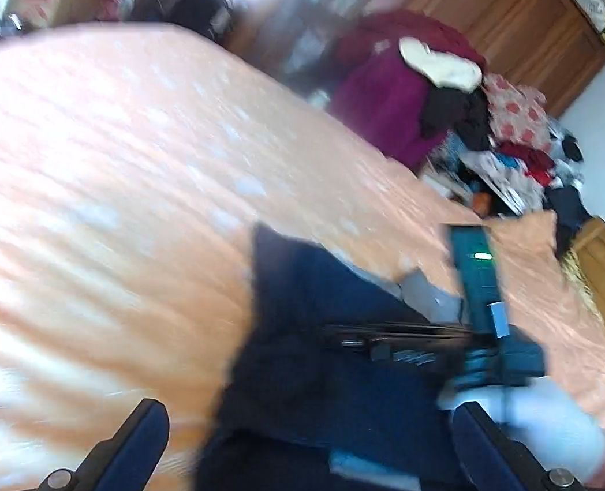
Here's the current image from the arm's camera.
| the point at column 366, row 180 depth (from camera) (cm) | 75 |
| the point at column 339, row 198 depth (from camera) (cm) | 57 |
| the point at column 247, row 111 depth (from camera) (cm) | 65 |
| the point at column 283, row 336 depth (from camera) (cm) | 25 |
| the point at column 482, row 32 depth (from camera) (cm) | 165 |
| the point at column 81, row 257 depth (from camera) (cm) | 21 |
| lens-to-point at column 590, row 292 distance (cm) | 121 |
| the point at column 482, row 32 → the point at column 81, row 257 length (cm) | 229 |
